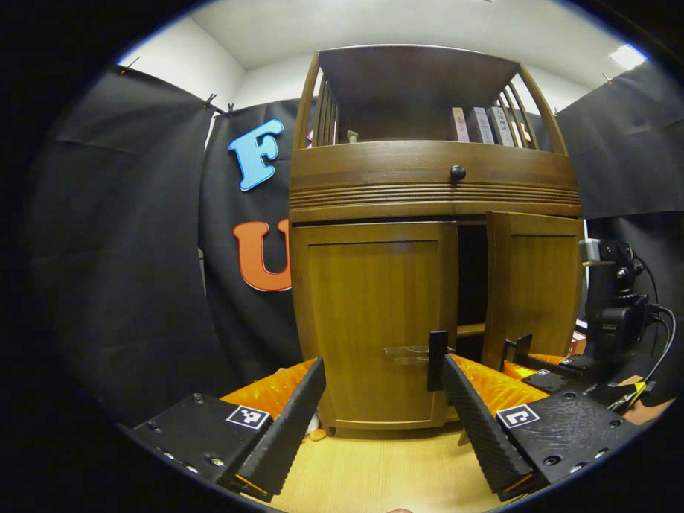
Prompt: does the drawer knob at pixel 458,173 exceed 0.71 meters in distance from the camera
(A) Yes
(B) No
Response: (B)

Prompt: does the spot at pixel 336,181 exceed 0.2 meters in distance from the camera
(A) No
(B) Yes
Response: (B)

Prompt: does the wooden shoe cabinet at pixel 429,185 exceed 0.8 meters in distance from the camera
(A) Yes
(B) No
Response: (B)

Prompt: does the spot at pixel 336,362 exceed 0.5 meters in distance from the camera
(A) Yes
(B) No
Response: (B)

